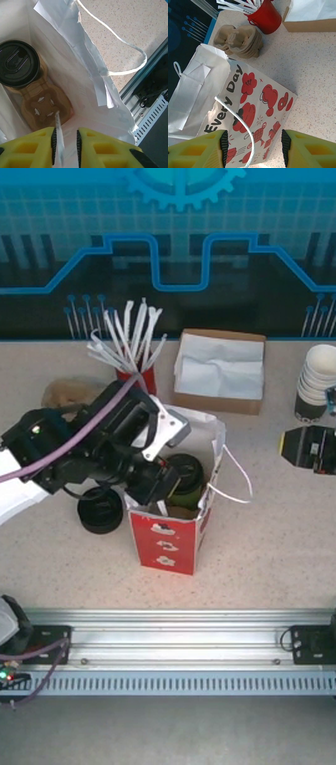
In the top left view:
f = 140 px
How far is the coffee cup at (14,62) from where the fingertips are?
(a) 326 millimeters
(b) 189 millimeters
b
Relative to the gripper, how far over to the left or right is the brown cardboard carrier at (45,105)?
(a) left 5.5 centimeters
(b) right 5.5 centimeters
a
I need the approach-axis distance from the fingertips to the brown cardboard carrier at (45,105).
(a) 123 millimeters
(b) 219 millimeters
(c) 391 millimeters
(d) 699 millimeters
b
